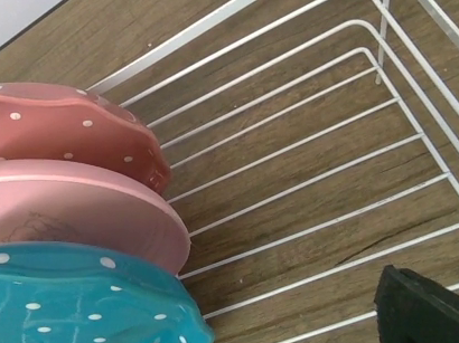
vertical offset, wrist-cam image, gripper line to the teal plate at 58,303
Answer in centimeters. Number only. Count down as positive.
10.1
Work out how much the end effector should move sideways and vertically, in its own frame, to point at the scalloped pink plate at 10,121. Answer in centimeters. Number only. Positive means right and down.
[-9.6, 2.8]
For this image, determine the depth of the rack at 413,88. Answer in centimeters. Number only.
28.3
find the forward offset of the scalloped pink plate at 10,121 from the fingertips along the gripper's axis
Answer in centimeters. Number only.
16.5
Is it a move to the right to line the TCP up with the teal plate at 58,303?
no
